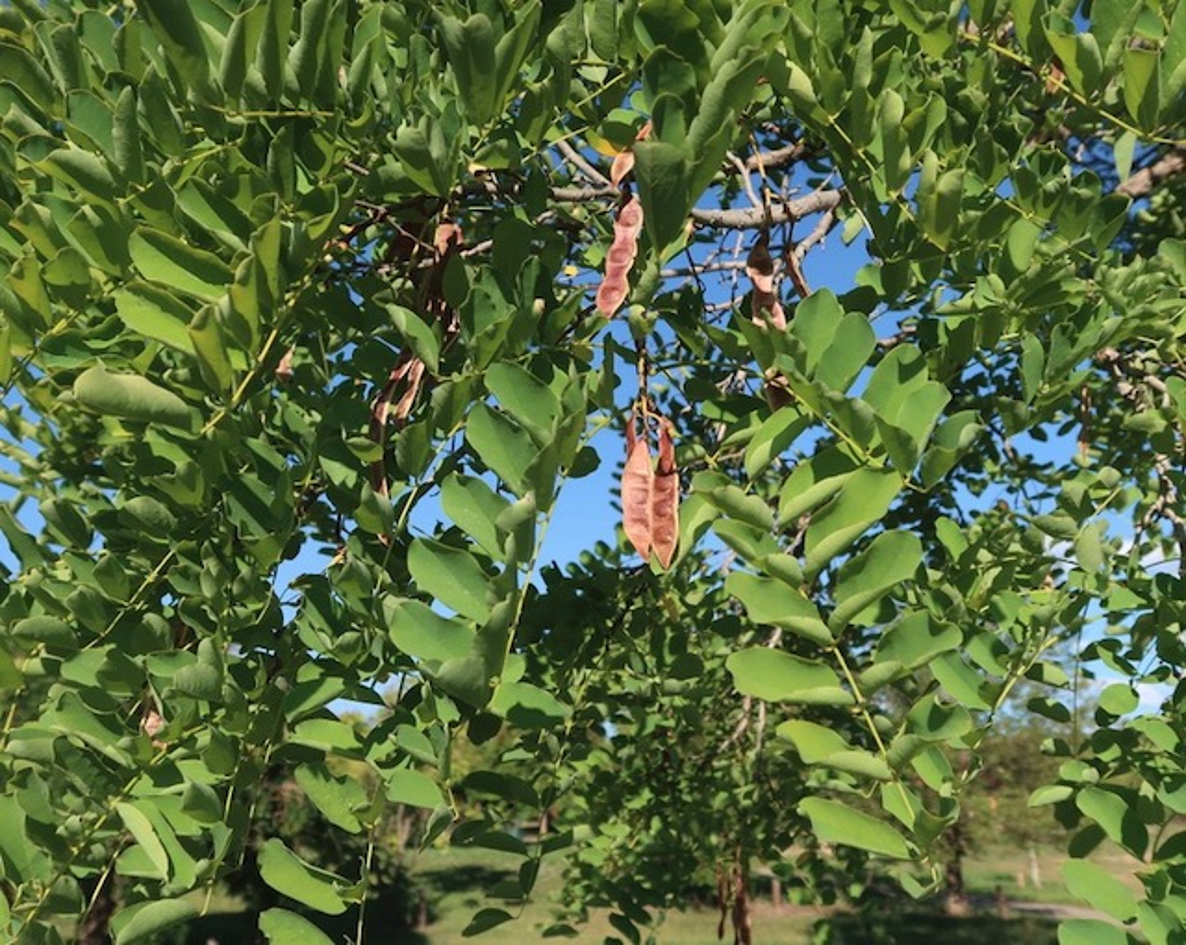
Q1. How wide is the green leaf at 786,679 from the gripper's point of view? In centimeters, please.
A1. The real width of the green leaf at 786,679 is roughly 2.0 centimeters.

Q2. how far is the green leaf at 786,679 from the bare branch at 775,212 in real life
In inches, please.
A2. Going straight from the bare branch at 775,212 to the green leaf at 786,679 covers 14.9 inches.

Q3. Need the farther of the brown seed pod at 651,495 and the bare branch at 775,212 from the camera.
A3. In this photo, of the brown seed pod at 651,495 and the bare branch at 775,212, the more distant one is the bare branch.

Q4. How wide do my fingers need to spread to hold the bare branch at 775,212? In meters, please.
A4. From the image, the width of the bare branch at 775,212 is estimated at 0.010 meters.

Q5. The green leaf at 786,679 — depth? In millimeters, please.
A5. The green leaf at 786,679 appears at a camera distance of 641 millimeters.

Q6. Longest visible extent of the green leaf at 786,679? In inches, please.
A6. In the real world, the longest dimension of the green leaf at 786,679 is about 2.2 inches.

